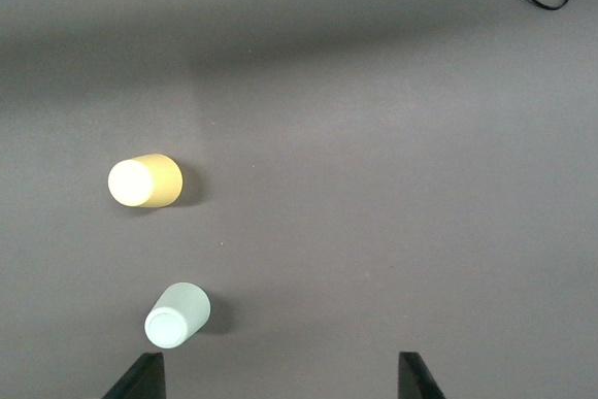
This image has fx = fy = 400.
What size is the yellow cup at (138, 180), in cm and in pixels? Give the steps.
True size ≈ 9.9 cm
Edge pixels: (108, 180), (181, 180)
Size in pixels = 181 − 108 = 73 px
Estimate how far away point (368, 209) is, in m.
0.573
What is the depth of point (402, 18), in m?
0.535
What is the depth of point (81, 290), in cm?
59.4
